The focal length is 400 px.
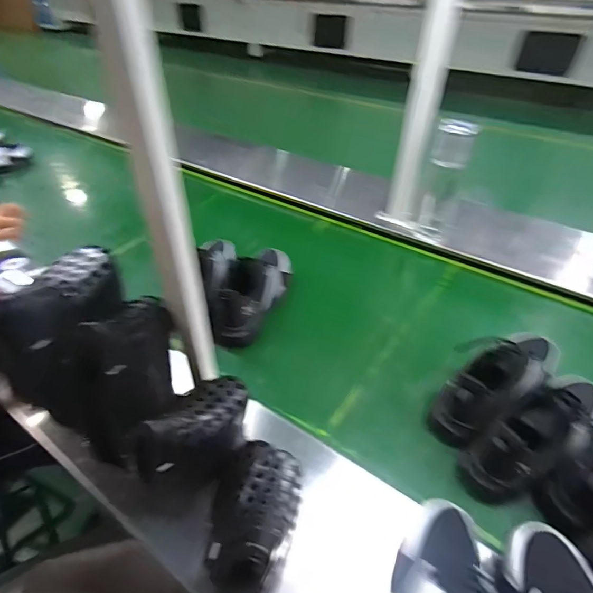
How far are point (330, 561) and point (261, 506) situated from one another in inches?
5.08

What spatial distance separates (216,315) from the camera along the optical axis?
2.490 ft

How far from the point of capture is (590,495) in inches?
18.15

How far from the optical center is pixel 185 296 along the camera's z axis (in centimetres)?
44.5

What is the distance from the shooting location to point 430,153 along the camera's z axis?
0.890 m

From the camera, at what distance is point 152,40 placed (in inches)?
12.18

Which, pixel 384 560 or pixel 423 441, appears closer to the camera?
pixel 384 560

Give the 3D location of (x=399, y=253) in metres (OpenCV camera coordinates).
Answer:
(0.256, -0.103, 1.047)

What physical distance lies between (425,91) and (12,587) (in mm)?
1269

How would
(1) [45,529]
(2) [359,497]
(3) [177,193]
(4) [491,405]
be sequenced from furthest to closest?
(1) [45,529]
(4) [491,405]
(2) [359,497]
(3) [177,193]

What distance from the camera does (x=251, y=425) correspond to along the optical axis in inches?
21.63

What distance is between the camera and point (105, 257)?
491mm

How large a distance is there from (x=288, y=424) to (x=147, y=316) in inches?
9.79

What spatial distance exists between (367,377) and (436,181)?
0.472 m

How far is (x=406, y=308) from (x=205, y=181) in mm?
557

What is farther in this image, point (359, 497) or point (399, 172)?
point (399, 172)

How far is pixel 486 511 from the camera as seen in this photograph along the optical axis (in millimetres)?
520

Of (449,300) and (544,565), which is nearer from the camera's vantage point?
(544,565)

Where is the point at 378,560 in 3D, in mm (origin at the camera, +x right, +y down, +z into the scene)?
(94, 308, 453)

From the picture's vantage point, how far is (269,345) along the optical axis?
0.734 meters

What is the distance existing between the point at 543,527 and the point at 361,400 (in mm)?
280

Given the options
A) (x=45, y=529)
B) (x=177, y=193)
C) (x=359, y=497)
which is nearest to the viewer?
(x=177, y=193)

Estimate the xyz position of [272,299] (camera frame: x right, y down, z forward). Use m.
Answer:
(-0.050, 0.009, 0.785)
